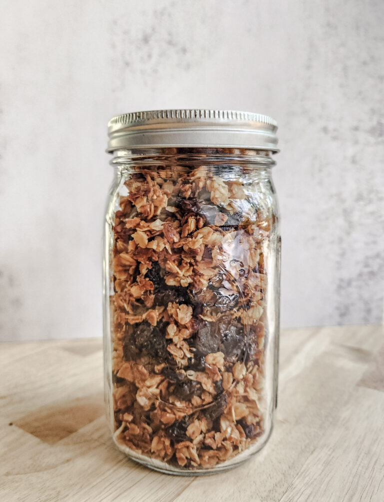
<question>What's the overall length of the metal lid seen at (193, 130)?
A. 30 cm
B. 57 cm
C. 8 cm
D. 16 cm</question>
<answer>C</answer>
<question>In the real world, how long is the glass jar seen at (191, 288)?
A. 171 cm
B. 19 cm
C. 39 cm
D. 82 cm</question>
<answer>B</answer>
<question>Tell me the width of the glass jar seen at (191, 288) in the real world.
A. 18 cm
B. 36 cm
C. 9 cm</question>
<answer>C</answer>
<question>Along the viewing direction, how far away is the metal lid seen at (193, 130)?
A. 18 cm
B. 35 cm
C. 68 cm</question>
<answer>B</answer>
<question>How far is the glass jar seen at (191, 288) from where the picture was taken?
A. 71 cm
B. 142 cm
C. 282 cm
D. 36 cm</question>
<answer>D</answer>
